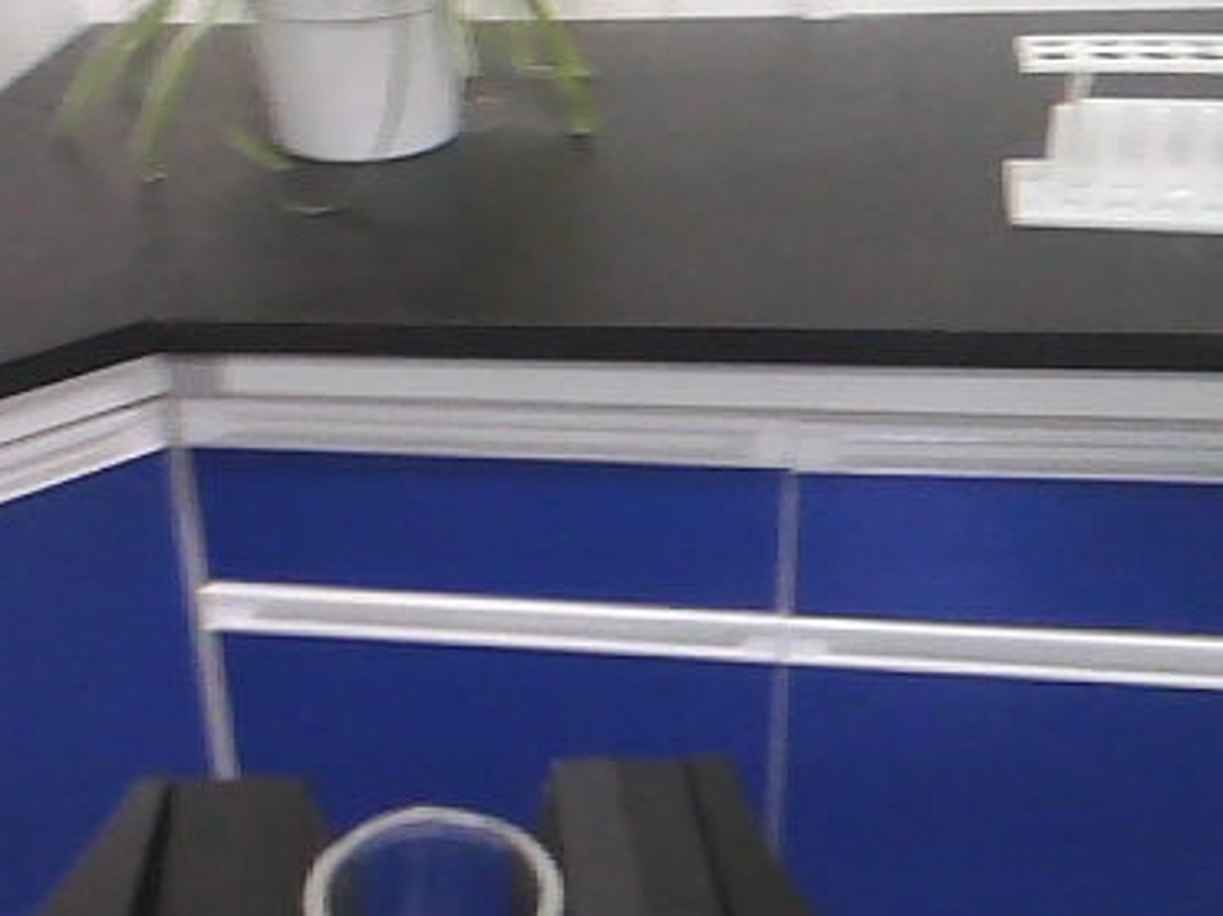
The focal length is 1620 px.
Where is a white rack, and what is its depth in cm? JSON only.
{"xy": [1208, 166], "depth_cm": 101.5}
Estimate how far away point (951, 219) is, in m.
1.03
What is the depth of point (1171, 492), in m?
0.94
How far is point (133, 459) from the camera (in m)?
1.02
